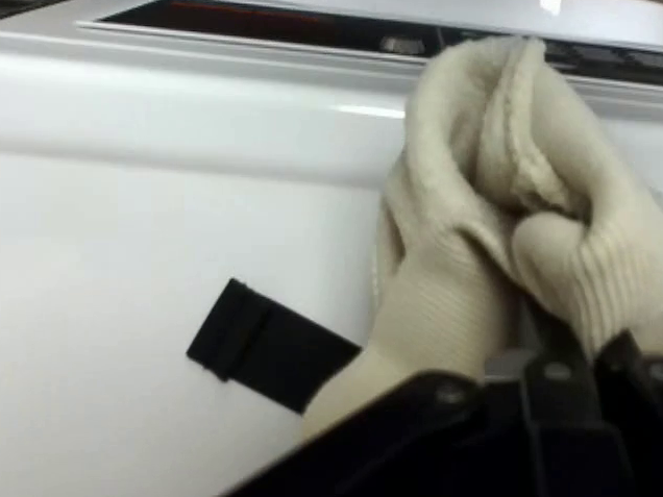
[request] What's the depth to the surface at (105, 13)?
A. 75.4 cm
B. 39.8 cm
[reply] B.
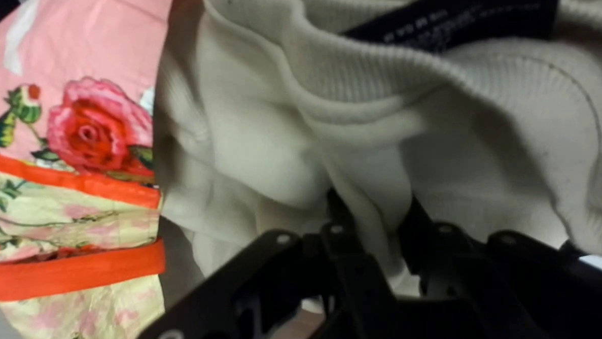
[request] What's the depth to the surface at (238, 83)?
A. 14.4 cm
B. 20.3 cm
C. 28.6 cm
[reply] A.
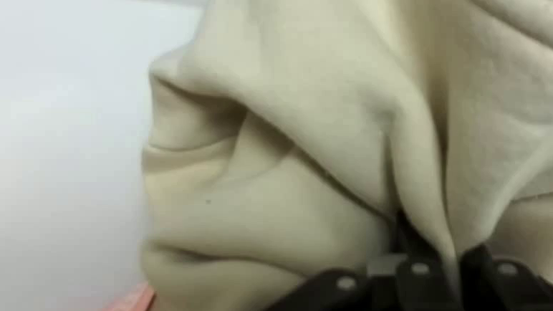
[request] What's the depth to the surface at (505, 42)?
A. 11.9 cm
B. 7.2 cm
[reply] A.
